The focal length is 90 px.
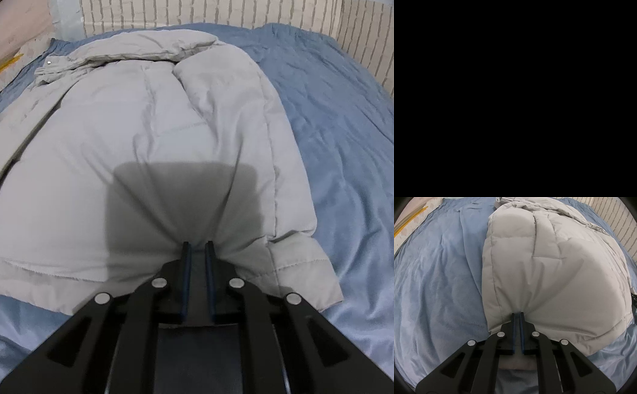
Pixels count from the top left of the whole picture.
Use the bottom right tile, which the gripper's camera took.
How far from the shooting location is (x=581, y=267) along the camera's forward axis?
10.7 centimetres

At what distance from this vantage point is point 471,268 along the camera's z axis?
137mm

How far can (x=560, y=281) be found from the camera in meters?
0.107

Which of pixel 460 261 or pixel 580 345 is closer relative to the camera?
pixel 580 345

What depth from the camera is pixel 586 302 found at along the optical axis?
0.100m

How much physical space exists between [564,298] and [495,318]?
0.275 ft

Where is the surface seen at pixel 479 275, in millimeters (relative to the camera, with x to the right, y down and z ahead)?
(-53, -30, 132)

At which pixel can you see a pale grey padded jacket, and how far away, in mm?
(553, 269), 108 mm

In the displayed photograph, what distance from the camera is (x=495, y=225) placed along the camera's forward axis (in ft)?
0.354

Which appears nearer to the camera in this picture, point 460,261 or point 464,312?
point 464,312

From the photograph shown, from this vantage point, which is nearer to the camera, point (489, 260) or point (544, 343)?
point (544, 343)

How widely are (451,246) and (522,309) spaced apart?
0.690 feet

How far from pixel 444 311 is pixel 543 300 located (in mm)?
135

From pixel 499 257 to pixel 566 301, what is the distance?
0.322 ft

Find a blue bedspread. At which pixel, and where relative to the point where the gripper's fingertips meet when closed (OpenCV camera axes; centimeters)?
(436, 281), offset (-14.0, -6.0, -0.6)

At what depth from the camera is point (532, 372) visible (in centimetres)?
8.4

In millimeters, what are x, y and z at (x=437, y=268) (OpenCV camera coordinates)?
(-154, -53, 135)

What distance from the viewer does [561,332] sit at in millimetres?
98

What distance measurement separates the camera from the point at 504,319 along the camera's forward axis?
0.336 ft
